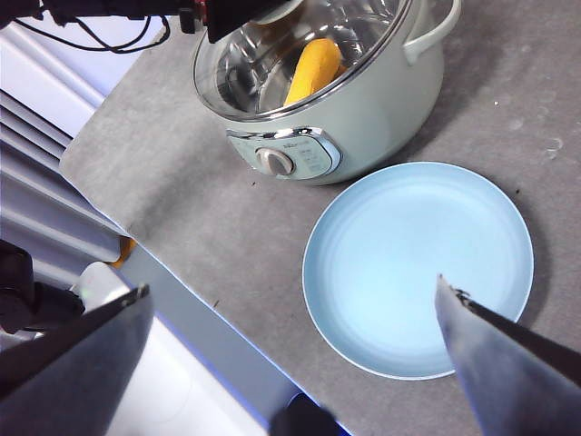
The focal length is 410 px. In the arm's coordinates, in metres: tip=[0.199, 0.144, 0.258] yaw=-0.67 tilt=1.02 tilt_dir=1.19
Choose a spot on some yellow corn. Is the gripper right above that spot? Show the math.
Yellow corn: pixel (320, 61)
Spot straight below the gripper: (427, 409)
Error right in the image ≈ -0.041 m
Error up in the image ≈ 0.332 m
Image right, in the arm's axes = (cos(yaw), sin(yaw)) = (cos(-0.67), sin(-0.67)) = (0.784, -0.621)
Image up, in the arm's axes = (-sin(yaw), cos(yaw)) = (0.621, 0.784)
Move = error right · image right + error up · image up = -0.041 · (0.784, -0.621) + 0.332 · (0.621, 0.784) = (0.174, 0.286) m
New position = tip + move = (0.199, 0.144) + (0.174, 0.286) = (0.373, 0.430) m
Distance to move = √(0.174² + 0.286²) = 0.335 m
Lined up (within 0.02 m)? 0.335 ≥ 0.02, so no
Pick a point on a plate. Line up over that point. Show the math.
Plate: pixel (416, 222)
Spot straight below the gripper: (427, 409)
Error right in the image ≈ 0.019 m, after correcting for the viewing angle (in raw pixels, the point is left of the landing spot)
Error up in the image ≈ 0.161 m
Image right, in the arm's axes = (cos(yaw), sin(yaw)) = (cos(-0.67), sin(-0.67)) = (0.784, -0.621)
Image up, in the arm's axes = (-sin(yaw), cos(yaw)) = (0.621, 0.784)
Move = error right · image right + error up · image up = 0.019 · (0.784, -0.621) + 0.161 · (0.621, 0.784) = (0.115, 0.114) m
New position = tip + move = (0.199, 0.144) + (0.115, 0.114) = (0.314, 0.258) m
Distance to move = √(0.115² + 0.114²) = 0.162 m
Already lined up (within 0.02 m)? 0.162 ≥ 0.02, so no
